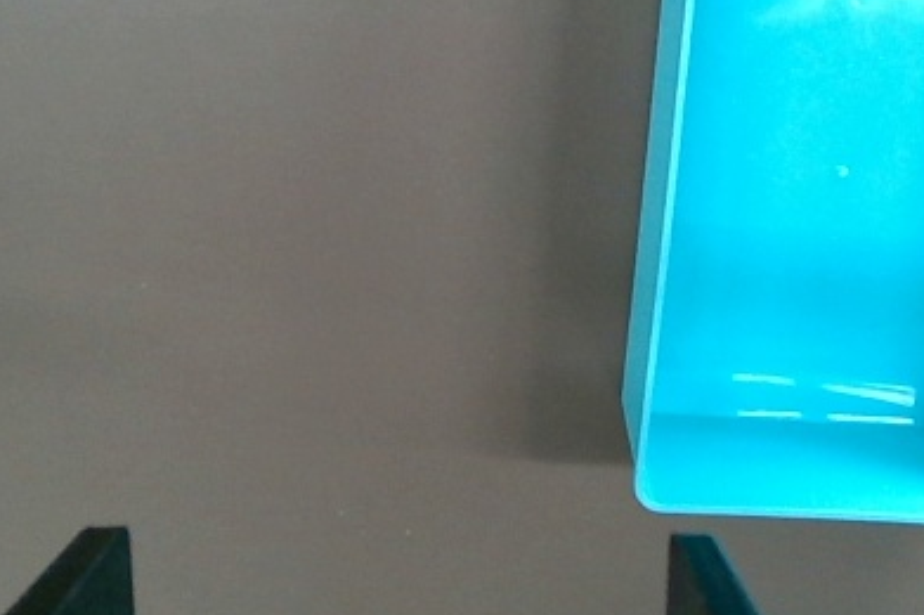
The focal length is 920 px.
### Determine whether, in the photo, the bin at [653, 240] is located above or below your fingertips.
above

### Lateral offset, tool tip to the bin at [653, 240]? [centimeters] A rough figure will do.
10 to the right

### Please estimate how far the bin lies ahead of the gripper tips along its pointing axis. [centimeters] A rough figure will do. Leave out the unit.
29

